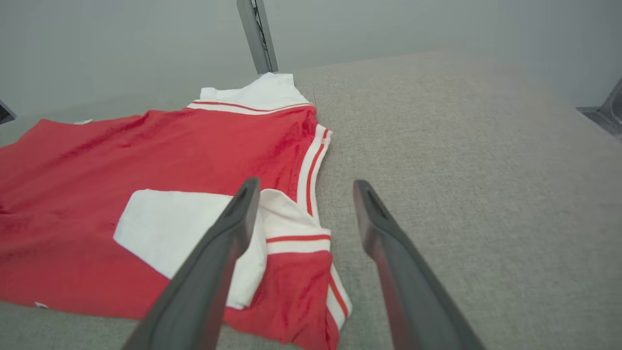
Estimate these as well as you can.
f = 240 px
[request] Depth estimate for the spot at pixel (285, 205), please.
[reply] The spot at pixel (285, 205) sits about 16.2 cm away.
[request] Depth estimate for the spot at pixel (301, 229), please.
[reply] The spot at pixel (301, 229) sits about 15.3 cm away.
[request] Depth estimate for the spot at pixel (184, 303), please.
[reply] The spot at pixel (184, 303) sits about 5.6 cm away.
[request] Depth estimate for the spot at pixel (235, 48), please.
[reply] The spot at pixel (235, 48) sits about 63.5 cm away.
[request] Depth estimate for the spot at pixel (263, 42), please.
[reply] The spot at pixel (263, 42) sits about 63.2 cm away.
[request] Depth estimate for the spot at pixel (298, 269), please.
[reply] The spot at pixel (298, 269) sits about 13.7 cm away.
